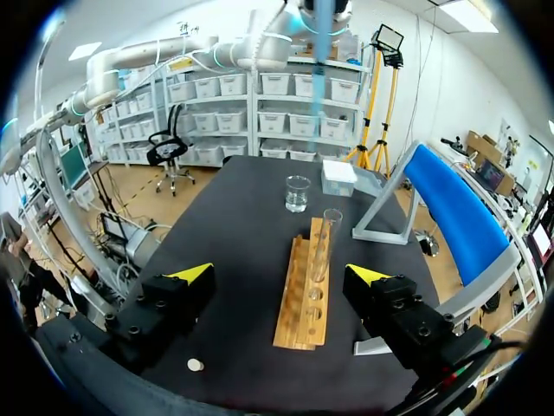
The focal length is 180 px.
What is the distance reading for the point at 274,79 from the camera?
1.49 metres

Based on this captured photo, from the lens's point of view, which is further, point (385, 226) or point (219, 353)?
point (385, 226)

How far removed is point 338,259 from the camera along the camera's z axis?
38.0 centimetres

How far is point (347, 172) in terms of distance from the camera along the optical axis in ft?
1.91

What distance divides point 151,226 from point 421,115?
3458 millimetres

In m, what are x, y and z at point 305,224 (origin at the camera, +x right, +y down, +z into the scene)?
(0.066, 0.058, 0.468)

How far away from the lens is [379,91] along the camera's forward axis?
171.7cm

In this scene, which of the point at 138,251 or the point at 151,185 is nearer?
the point at 138,251

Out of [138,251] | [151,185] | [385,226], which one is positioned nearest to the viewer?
[385,226]

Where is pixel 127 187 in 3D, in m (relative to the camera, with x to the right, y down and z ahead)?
(-2.194, -0.210, 1.938)

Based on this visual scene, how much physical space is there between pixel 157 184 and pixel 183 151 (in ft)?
1.87

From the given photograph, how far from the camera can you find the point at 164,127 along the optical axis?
2003 millimetres

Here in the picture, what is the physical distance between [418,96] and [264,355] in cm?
285.9

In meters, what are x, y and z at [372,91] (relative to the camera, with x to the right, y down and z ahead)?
(0.844, -1.014, 1.295)

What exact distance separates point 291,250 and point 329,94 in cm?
185.5

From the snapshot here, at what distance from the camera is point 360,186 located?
0.56m

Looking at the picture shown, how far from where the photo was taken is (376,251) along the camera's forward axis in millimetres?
392

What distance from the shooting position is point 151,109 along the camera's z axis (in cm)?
176.0

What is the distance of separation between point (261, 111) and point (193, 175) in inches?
46.53

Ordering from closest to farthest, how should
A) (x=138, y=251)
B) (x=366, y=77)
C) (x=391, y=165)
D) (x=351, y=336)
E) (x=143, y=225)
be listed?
1. (x=351, y=336)
2. (x=138, y=251)
3. (x=143, y=225)
4. (x=366, y=77)
5. (x=391, y=165)

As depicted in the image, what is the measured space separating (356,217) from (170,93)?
2.47 metres

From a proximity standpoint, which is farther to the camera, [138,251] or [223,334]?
[138,251]

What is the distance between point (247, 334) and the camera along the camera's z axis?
0.25 metres
